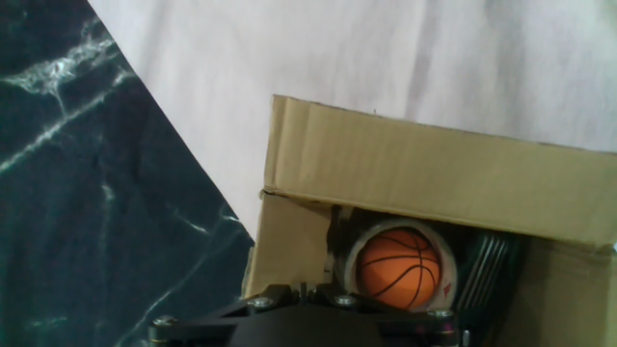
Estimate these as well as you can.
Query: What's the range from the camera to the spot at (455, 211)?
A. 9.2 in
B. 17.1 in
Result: A. 9.2 in
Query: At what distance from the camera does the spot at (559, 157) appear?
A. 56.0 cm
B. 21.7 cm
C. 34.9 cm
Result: B. 21.7 cm
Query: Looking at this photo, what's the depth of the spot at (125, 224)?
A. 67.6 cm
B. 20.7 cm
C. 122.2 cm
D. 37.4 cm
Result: D. 37.4 cm
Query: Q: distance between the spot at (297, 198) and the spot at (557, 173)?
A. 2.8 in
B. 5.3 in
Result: B. 5.3 in
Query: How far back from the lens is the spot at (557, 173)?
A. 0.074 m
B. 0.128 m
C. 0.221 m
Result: C. 0.221 m
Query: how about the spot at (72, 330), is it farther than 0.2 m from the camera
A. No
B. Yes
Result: B. Yes
